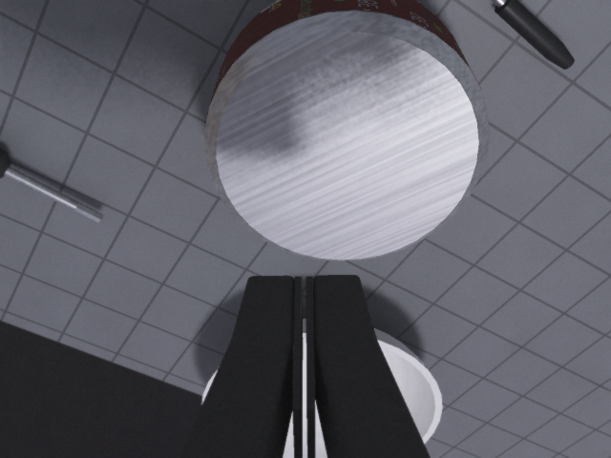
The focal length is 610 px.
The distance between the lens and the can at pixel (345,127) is 17.3 centimeters.
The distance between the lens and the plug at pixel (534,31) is 18.5 centimeters.
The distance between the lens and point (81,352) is 119.1 centimeters.
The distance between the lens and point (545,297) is 26.1 centimeters.
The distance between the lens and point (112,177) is 22.6 centimeters.
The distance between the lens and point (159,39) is 19.4 centimeters.
